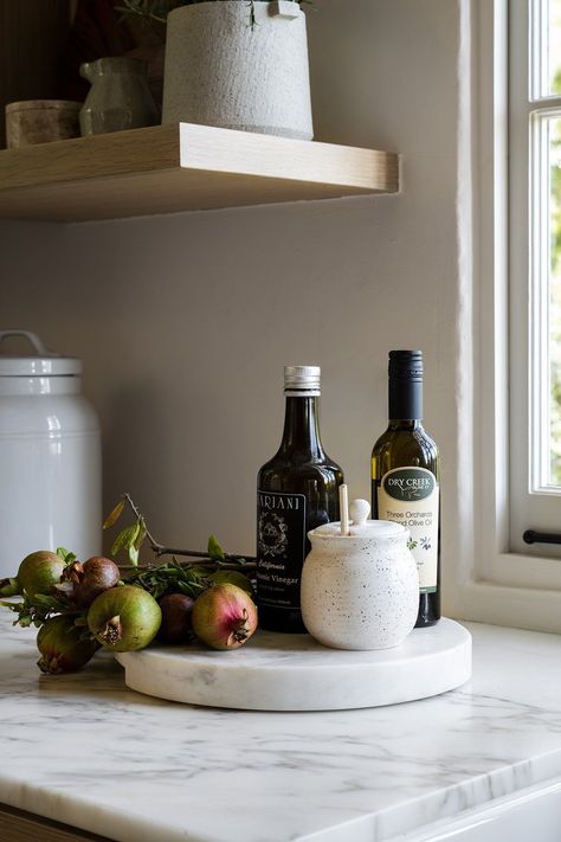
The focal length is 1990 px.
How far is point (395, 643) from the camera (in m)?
1.806
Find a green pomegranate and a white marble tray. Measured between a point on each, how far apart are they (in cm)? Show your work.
Green pomegranate: at (124, 618), depth ≈ 178.5 cm
White marble tray: at (304, 672), depth ≈ 174.3 cm
Offset across the image ≈ 16.6 cm
Depth offset = 178.5 - 174.3 = 4.2 cm
Distance = sqrt(offset across the image^2 + depth offset^2) = sqrt(16.6^2 + 4.2^2) = 17.1 cm
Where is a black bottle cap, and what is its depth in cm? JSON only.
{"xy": [405, 385], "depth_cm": 190.3}
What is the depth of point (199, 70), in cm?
205.8
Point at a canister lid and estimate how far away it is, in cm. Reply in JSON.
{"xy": [362, 529], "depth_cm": 180.5}
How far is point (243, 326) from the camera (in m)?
2.383
